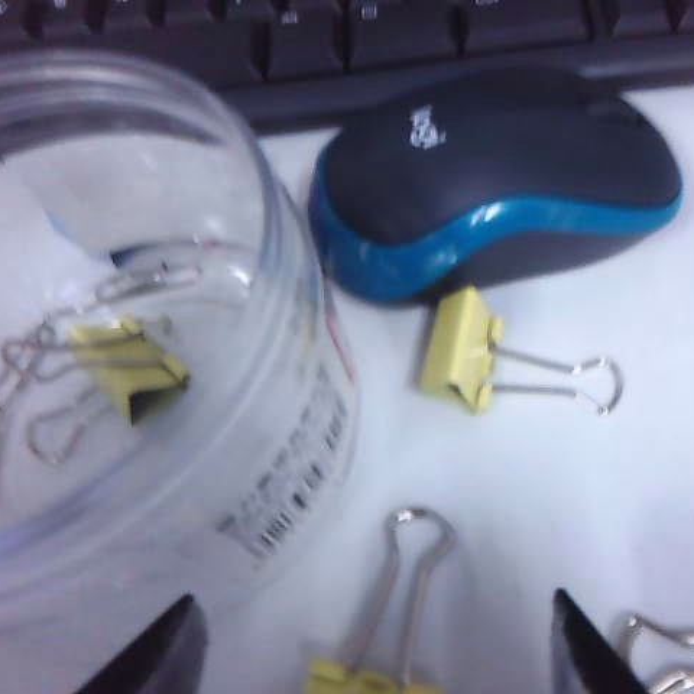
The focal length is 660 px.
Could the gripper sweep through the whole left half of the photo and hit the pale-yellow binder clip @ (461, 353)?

no

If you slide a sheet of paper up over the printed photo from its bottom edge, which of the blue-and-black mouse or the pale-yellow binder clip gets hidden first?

the pale-yellow binder clip

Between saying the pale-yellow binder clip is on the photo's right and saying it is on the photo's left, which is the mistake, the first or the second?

the second

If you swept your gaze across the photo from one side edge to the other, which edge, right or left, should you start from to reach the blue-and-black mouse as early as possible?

right

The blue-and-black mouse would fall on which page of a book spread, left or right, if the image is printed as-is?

right

